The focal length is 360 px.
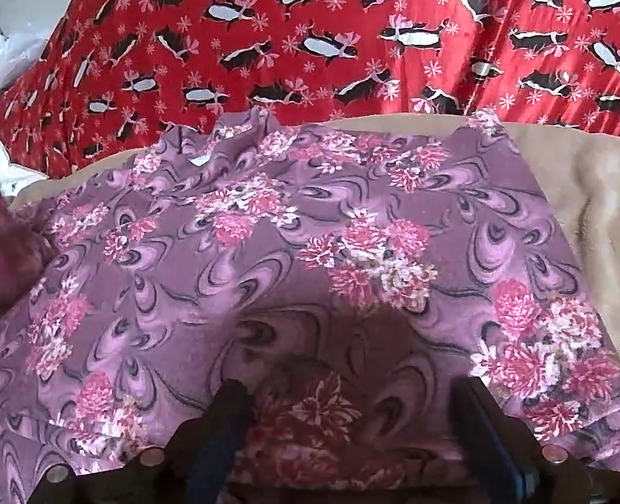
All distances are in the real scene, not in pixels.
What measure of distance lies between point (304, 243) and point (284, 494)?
0.12 metres

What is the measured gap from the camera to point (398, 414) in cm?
10.5

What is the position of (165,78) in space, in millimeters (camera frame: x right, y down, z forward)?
(-173, -206, 362)

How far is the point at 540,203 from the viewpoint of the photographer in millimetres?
154

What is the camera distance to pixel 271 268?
0.17 metres

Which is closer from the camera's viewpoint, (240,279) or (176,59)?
(240,279)

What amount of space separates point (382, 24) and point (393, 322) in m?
0.29

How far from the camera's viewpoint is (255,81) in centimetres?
35.3

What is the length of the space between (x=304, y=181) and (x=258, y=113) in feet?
0.30

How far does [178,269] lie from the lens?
0.18m

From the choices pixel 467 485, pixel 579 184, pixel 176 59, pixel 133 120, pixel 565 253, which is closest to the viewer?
pixel 467 485

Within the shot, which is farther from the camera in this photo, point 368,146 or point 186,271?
point 368,146

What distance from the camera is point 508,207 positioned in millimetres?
156

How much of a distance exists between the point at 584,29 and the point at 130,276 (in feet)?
1.44

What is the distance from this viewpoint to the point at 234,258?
0.584 feet

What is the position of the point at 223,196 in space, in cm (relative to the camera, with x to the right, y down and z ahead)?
(-5.6, -3.6, 22.4)

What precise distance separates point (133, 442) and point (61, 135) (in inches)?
20.46

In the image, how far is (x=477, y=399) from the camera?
8.7 cm

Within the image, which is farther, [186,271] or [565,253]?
[186,271]

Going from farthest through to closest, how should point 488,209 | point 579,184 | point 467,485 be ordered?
point 579,184
point 488,209
point 467,485

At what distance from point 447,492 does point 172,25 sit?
1.462ft

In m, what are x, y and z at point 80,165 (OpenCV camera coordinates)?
(-0.365, -0.144, 0.470)

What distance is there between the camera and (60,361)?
145 millimetres
